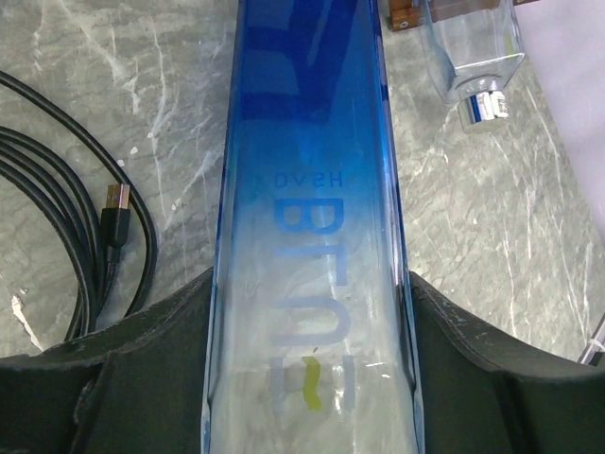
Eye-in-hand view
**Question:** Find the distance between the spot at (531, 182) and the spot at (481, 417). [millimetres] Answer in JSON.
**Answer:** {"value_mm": 466}

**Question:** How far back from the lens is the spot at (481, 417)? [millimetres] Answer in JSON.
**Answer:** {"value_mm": 68}

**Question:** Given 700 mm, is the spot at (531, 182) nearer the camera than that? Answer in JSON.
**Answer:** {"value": true}

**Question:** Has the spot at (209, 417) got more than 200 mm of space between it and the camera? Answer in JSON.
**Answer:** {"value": false}

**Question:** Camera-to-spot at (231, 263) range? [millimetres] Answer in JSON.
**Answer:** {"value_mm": 122}

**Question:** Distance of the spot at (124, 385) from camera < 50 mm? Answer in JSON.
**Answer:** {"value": false}

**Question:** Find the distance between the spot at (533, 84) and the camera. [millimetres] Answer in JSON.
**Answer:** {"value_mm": 509}

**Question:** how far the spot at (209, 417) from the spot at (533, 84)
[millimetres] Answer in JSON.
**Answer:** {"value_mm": 570}

